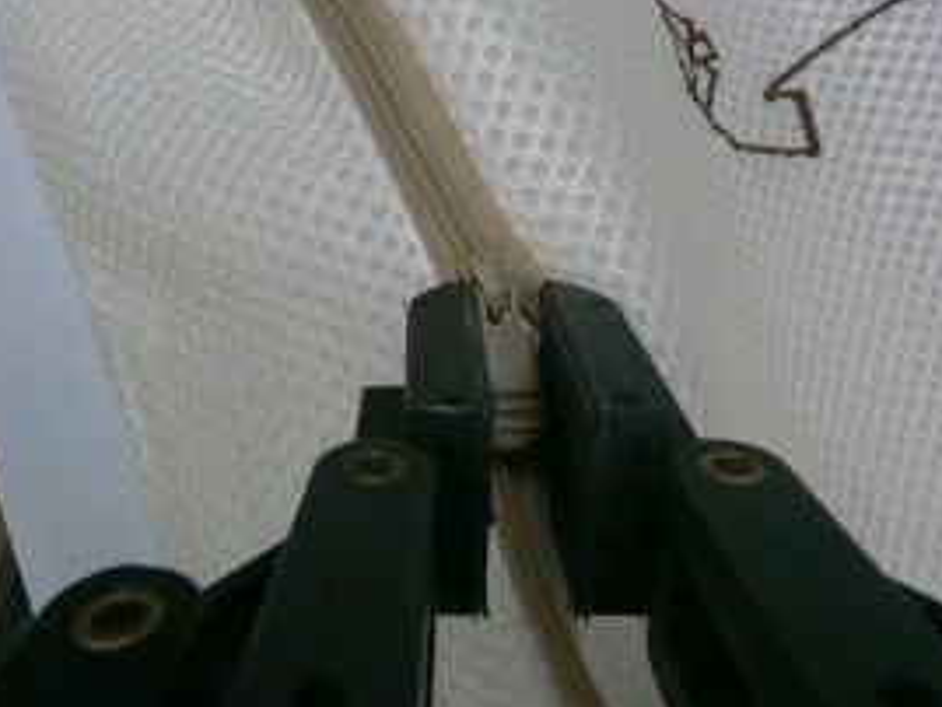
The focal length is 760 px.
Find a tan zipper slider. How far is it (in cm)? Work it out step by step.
Pixel: (509, 341)
Edges: (492, 259), (525, 445)
Size in pixels = √((525 - 492)² + (445 - 259)²) = 189 px
Actual size ≈ 2.5 cm
Distance from the camera = focal length · actual size / size in pixels = 760 · 2.5 / 189 = 10.1 cm
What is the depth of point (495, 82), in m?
0.109
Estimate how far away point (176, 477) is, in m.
0.126
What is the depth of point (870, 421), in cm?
14.6
